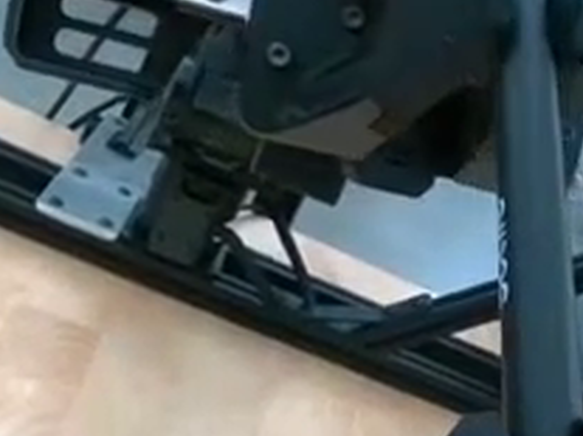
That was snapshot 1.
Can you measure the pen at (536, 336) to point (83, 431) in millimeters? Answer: 380mm
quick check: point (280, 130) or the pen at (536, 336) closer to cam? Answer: The pen at (536, 336)
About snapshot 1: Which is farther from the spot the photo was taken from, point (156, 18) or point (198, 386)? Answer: Point (198, 386)
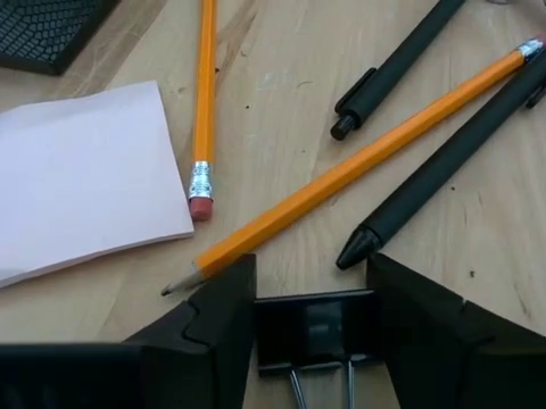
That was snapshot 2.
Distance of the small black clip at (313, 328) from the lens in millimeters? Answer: 90mm
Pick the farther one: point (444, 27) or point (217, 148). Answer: Point (444, 27)
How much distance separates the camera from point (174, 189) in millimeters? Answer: 116mm
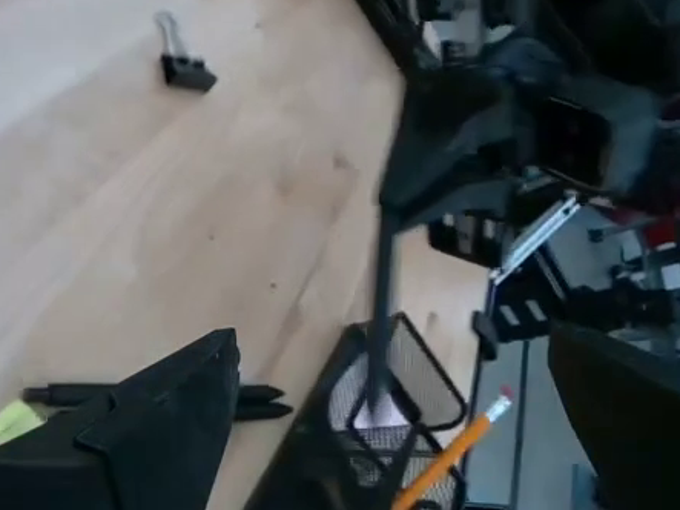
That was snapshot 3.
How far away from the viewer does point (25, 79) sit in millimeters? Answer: 249mm
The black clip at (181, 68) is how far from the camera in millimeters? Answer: 318mm
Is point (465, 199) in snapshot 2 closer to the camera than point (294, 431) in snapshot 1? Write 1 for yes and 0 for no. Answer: 1
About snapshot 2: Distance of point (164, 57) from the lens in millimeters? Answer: 146mm
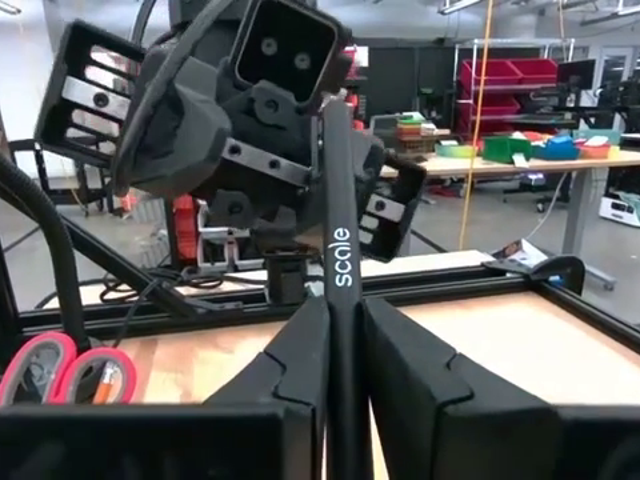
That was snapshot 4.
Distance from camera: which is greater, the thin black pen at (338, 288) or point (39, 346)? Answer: Point (39, 346)
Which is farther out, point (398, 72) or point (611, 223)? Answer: Point (398, 72)
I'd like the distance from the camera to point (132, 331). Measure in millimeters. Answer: 530mm
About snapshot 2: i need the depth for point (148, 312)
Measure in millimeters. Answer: 98mm
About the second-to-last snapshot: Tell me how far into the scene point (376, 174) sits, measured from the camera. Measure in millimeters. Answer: 485mm
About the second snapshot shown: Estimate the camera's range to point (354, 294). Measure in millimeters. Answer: 92mm
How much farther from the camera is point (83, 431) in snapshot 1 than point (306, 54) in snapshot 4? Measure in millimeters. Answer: 235mm
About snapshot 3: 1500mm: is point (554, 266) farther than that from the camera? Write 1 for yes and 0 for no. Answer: 0
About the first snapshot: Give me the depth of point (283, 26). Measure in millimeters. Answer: 201mm
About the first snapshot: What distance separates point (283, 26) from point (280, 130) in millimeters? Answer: 22mm
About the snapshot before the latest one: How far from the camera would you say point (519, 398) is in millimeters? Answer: 2572mm
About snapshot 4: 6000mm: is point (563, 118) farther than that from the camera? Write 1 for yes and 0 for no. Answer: 0
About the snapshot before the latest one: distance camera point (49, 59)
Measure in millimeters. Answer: 263mm
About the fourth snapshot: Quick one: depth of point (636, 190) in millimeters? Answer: 3576mm
